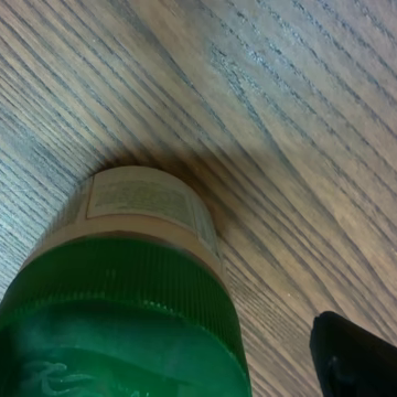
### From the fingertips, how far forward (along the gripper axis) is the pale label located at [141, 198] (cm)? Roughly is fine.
Roughly 3 cm ahead of the tips.

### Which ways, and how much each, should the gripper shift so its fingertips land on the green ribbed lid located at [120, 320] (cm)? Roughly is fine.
The fingertips need to go 1 cm left, 2 cm up and 2 cm back.

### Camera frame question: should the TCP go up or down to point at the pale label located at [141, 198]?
In the picture, up.

